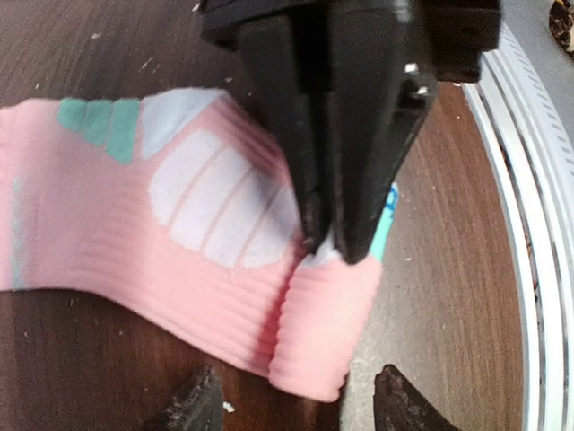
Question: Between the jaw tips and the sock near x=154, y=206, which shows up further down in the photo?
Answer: the jaw tips

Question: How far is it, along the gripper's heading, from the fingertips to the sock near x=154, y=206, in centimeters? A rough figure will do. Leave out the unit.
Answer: 3

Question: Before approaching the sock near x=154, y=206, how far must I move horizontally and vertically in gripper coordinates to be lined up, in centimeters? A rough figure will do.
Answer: left 5, up 5

